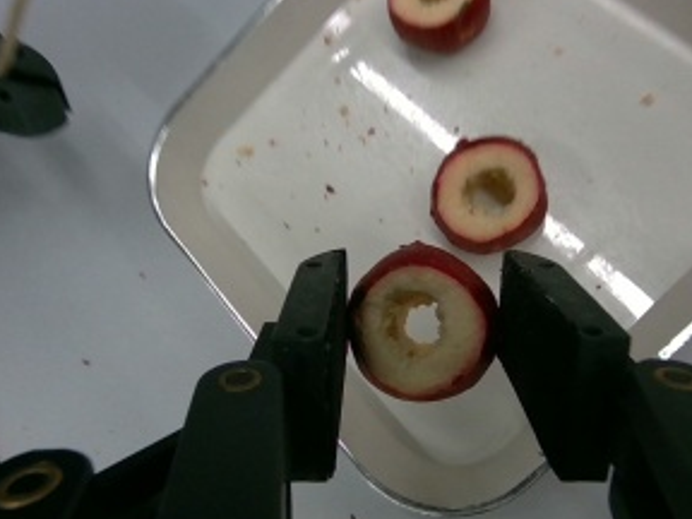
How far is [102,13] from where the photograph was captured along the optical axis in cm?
21.8

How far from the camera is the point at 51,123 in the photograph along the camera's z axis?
14.8 centimetres

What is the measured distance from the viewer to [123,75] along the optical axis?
0.208 metres

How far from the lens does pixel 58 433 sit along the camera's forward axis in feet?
0.618

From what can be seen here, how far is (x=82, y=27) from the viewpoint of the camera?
0.220 meters

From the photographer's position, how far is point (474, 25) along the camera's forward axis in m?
0.146

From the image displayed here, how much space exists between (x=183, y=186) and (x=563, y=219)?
120 millimetres

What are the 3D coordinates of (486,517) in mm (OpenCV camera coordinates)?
(38, 69, 137)

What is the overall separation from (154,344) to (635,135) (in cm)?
16.3

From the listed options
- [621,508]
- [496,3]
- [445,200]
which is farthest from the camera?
[496,3]

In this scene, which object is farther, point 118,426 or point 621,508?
point 118,426

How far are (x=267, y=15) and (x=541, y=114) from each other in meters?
0.090

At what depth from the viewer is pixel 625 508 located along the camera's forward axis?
0.062 m

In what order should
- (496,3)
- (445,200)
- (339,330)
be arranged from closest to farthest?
(339,330) → (445,200) → (496,3)

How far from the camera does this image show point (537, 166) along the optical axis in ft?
0.414

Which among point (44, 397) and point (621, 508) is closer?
point (621, 508)

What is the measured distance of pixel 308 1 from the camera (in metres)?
0.169

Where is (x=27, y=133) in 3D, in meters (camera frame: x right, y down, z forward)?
(-0.086, -0.034, 0.147)

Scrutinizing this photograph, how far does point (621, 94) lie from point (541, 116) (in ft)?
0.071

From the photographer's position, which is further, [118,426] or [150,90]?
[150,90]

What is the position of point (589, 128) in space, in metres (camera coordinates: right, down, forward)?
(0.068, -0.037, 0.141)

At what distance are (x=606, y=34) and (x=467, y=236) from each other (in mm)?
75

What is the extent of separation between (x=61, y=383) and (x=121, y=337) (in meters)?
0.029
